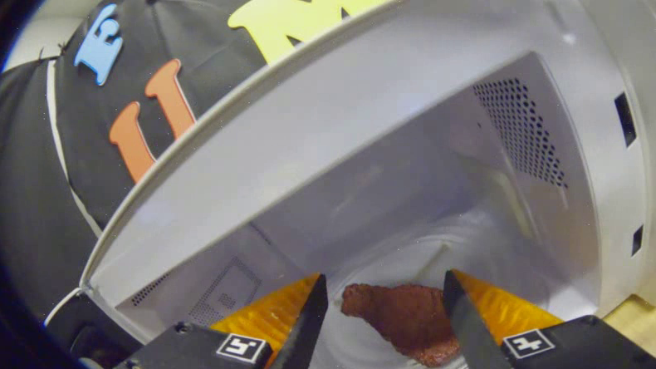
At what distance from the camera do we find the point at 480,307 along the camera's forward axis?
88 millimetres

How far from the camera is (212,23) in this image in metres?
0.48

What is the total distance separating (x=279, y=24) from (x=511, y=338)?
636 mm

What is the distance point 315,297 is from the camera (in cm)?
12.6

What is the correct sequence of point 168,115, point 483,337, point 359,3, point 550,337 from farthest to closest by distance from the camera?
point 168,115
point 359,3
point 483,337
point 550,337

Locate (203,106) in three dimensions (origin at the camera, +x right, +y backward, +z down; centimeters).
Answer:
(-28.0, -51.8, -18.5)

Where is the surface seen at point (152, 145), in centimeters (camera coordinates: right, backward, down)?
(-45.0, -55.9, -10.0)

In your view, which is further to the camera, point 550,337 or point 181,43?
point 181,43

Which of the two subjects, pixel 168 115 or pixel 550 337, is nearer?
pixel 550 337

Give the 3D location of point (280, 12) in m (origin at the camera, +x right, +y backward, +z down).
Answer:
(-0.126, -0.468, -0.425)

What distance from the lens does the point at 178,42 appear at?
0.49 metres

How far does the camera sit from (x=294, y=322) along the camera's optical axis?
96mm

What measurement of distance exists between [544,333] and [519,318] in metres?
0.02

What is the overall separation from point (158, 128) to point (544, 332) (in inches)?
28.75

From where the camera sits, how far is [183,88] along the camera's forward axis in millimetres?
518

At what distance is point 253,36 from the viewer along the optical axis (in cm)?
48.6

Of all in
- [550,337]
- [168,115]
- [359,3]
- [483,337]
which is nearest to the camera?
[550,337]

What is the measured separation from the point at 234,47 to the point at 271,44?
0.289 ft

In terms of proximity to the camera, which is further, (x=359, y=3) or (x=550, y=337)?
(x=359, y=3)

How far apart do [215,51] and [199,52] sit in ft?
0.15

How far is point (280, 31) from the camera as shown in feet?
1.57

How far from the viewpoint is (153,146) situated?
559 millimetres

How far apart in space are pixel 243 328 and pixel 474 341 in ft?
0.30
